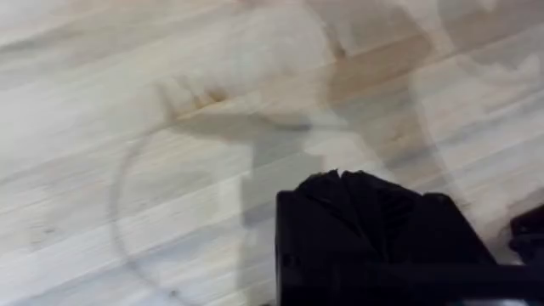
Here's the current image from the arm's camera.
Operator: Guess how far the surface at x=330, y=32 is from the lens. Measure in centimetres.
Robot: It's roughly 39.6 centimetres from the lens.
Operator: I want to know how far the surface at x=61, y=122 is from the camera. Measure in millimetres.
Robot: I'd estimate 359 millimetres.
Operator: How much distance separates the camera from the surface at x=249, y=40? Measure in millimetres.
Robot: Around 383 millimetres.
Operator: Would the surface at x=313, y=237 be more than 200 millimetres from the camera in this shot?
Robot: No.
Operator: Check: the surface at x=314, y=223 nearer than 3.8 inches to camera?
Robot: No.
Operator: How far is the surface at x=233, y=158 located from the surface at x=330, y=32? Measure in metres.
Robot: Somewhere around 0.203 metres.
